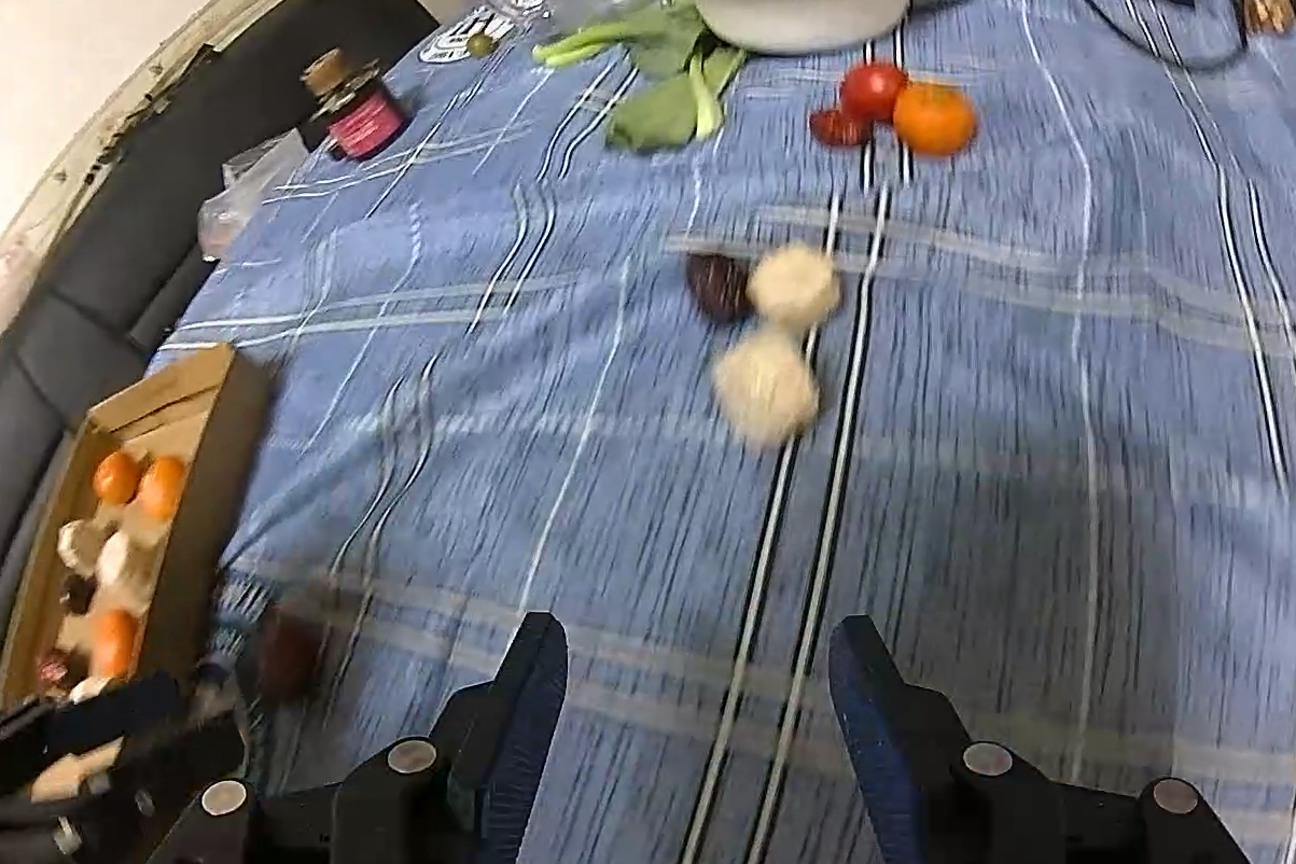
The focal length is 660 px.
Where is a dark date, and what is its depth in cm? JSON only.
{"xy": [718, 284], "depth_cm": 21.1}
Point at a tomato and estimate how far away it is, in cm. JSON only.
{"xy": [871, 88], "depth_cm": 23.8}
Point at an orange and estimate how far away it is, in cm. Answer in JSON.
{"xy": [933, 117], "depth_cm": 22.0}
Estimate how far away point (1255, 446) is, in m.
0.14
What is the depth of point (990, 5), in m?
0.28
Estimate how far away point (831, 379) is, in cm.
19.9
